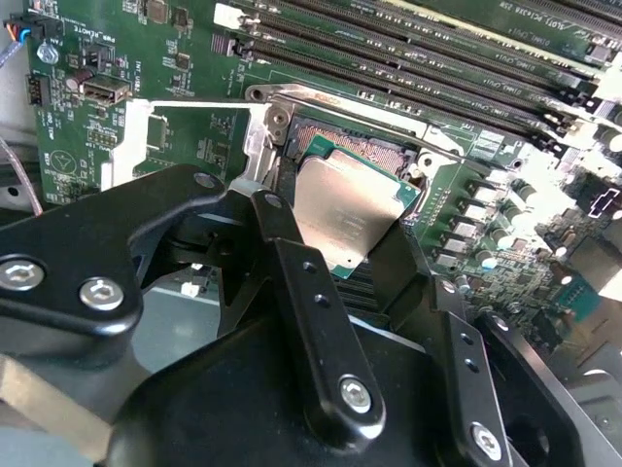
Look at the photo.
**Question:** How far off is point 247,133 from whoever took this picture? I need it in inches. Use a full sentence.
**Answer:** In this image, the depth of point 247,133 is roughly 6.4 in.

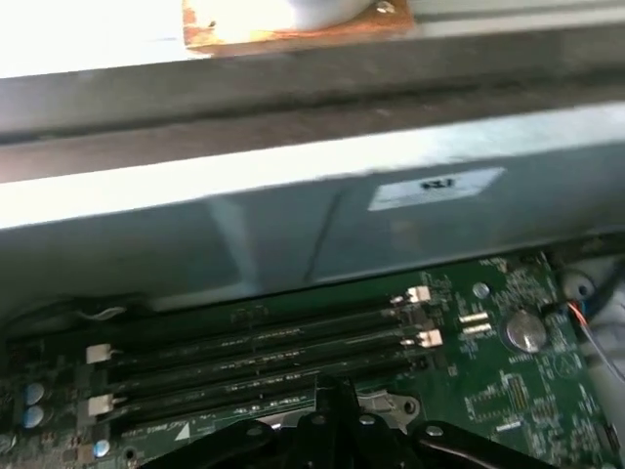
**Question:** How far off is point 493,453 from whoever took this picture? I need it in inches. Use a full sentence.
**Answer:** In this image, the depth of point 493,453 is roughly 3.7 in.

